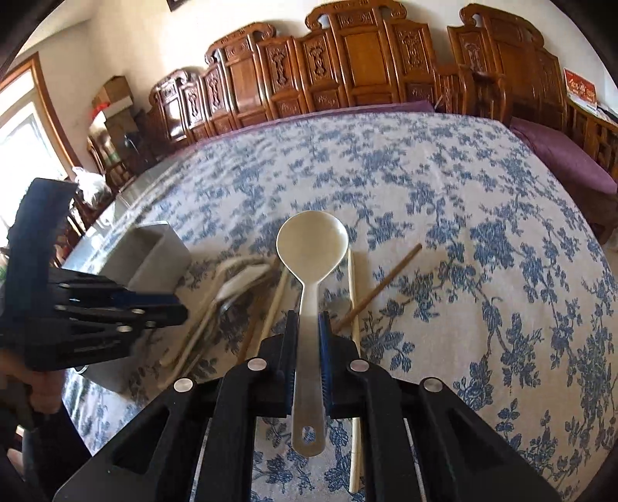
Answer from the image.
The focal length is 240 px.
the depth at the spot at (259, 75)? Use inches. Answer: 41.3 inches.
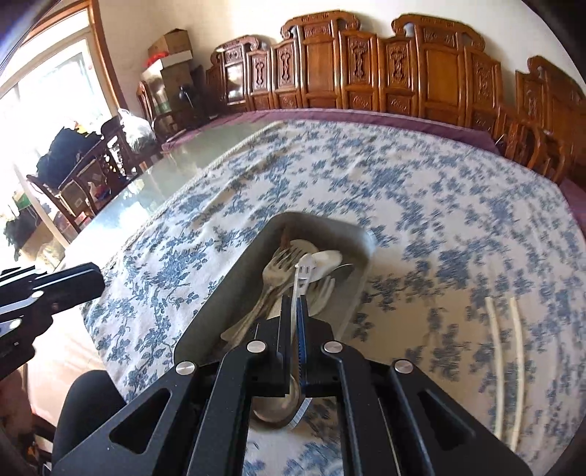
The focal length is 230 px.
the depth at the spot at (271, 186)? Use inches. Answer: 16.3 inches.
